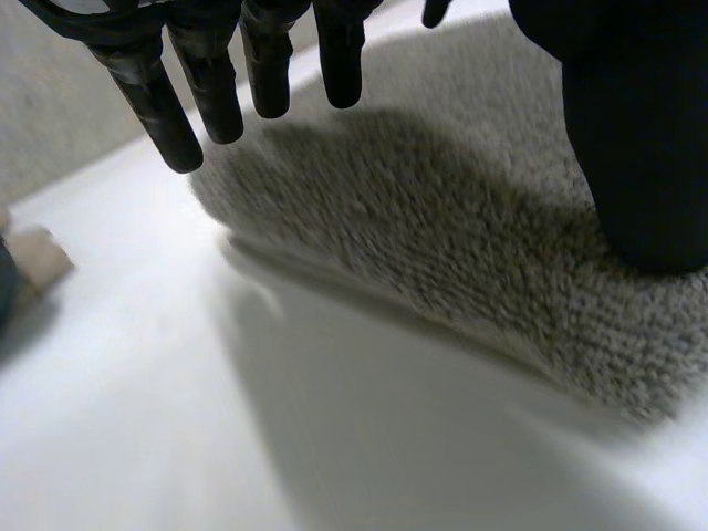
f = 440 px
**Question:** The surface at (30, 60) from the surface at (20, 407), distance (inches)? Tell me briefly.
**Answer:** Close to 20.9 in.

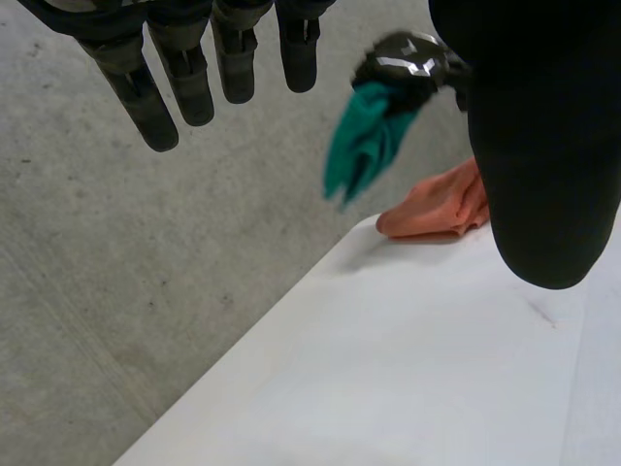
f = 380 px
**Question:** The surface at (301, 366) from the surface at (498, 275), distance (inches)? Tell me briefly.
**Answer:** Close to 10.8 in.

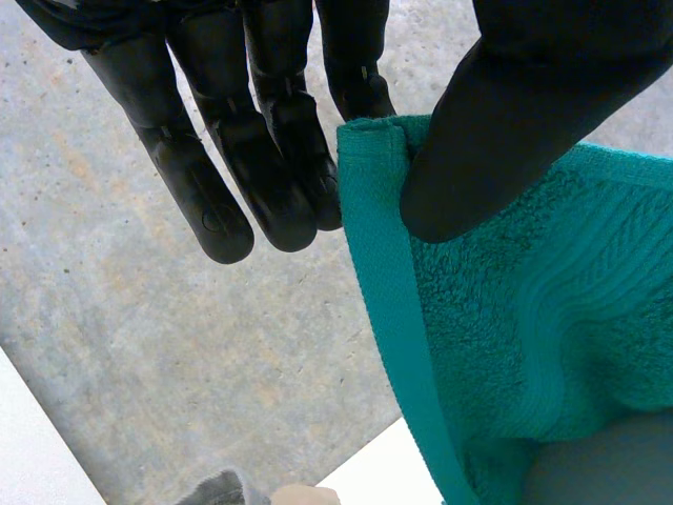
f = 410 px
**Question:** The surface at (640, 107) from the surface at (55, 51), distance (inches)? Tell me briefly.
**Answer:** Close to 39.5 in.

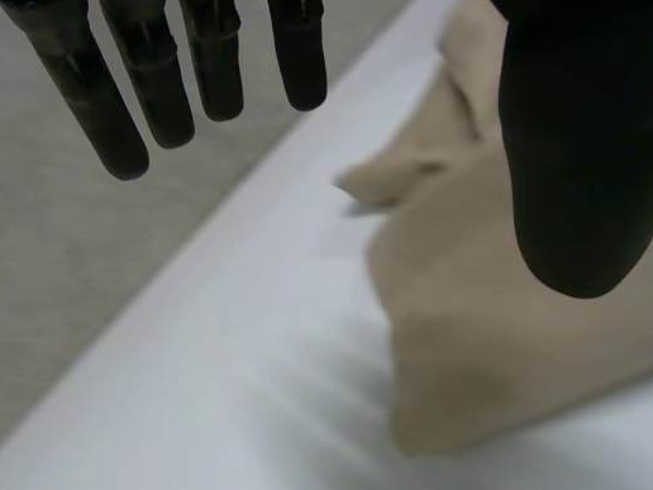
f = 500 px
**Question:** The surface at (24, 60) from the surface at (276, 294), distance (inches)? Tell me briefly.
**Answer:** Close to 17.6 in.

